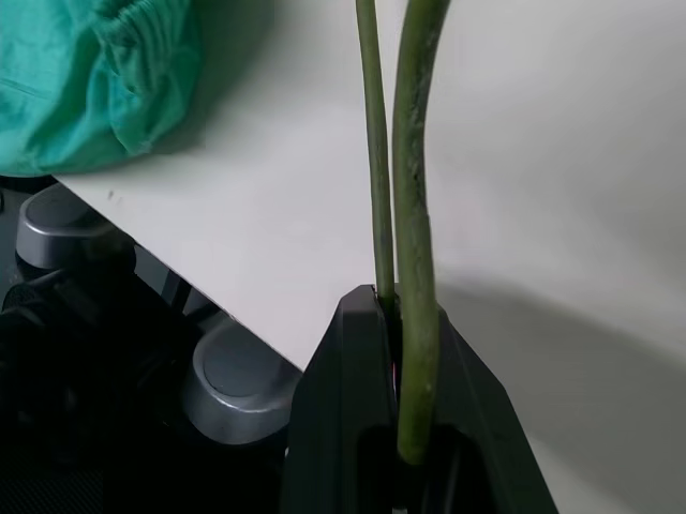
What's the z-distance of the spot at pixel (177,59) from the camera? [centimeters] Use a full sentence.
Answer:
From where the picture was taken, the spot at pixel (177,59) is about 13.0 centimeters away.
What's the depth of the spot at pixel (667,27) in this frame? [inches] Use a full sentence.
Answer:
In this image, the depth of the spot at pixel (667,27) is roughly 3.5 inches.
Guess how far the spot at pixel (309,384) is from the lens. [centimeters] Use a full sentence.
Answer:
From the lens, the spot at pixel (309,384) is about 6.6 centimeters away.
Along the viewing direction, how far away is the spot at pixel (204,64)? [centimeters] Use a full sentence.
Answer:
Seen from the camera, the spot at pixel (204,64) lies at a depth of 14.2 centimeters.
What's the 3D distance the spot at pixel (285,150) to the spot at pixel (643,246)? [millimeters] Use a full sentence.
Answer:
The spot at pixel (643,246) lies at a distance from the spot at pixel (285,150) of about 98 millimeters.
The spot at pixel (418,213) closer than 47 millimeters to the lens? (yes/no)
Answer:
No.
